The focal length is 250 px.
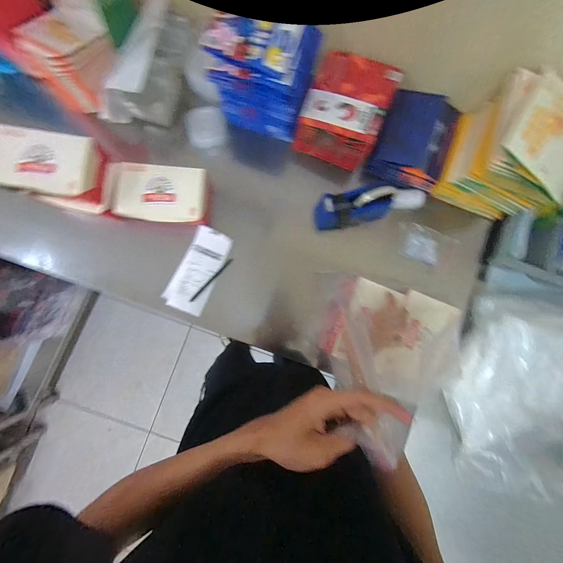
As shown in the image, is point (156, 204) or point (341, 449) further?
point (156, 204)

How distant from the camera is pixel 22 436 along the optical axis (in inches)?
46.17

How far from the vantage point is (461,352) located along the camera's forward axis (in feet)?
1.914

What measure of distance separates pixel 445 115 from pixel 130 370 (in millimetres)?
1602

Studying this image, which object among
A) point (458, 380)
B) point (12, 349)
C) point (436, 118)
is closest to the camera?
point (436, 118)

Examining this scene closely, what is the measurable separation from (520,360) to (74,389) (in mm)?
1814

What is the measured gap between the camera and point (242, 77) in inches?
17.85

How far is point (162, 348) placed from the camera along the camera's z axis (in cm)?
134.1

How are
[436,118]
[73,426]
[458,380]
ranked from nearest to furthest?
[436,118] → [458,380] → [73,426]

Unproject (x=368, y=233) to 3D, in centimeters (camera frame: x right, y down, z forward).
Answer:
(22.4, -12.3, 64.2)

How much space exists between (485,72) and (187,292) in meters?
0.760

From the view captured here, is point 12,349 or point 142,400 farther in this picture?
point 142,400

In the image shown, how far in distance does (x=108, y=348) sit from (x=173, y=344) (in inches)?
13.08

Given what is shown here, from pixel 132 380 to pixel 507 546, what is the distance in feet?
5.235

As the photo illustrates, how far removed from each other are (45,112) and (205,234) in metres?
0.541

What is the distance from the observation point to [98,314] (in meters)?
1.323

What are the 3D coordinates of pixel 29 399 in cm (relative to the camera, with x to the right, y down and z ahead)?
(-116.0, 54.3, 115.4)

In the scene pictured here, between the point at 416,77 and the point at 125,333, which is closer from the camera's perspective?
the point at 416,77

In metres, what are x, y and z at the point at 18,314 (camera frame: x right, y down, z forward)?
(-1.029, 0.130, 0.980)

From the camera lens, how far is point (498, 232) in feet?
1.995

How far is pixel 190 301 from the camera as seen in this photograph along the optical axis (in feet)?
1.907

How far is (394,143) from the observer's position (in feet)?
1.818

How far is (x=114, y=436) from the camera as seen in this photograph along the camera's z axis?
126.5 cm
